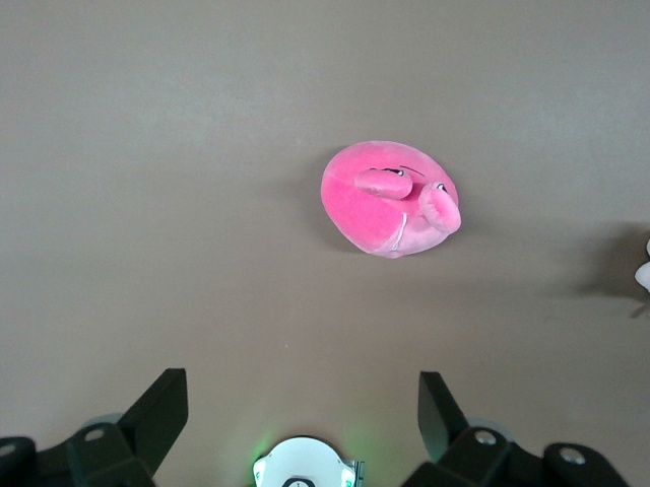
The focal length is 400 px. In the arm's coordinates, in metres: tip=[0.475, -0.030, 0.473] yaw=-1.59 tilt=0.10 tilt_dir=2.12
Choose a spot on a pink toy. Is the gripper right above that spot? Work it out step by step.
Pink toy: at (389, 197)
Spot straight below the gripper: (345, 245)
Gap right in the picture ≈ 0.057 m
Gap up in the picture ≈ 0.078 m
Picture right, in the arm's axes = (cos(yaw), sin(yaw)) = (cos(-1.59), sin(-1.59)) = (-0.019, -1.000)
Picture up, in the arm's axes = (-sin(yaw), cos(yaw)) = (1.000, -0.019)
Move = gap right × picture right + gap up × picture up = 0.057 × (-0.019, -1.000) + 0.078 × (1.000, -0.019) = (0.077, -0.058) m
New position = tip + move = (0.475, -0.030) + (0.077, -0.058) = (0.552, -0.088) m
Length of the move = √(0.077² + (-0.058)²) = 0.096 m
Lined up (within 0.02 m)? 0.096 ≥ 0.02, so no
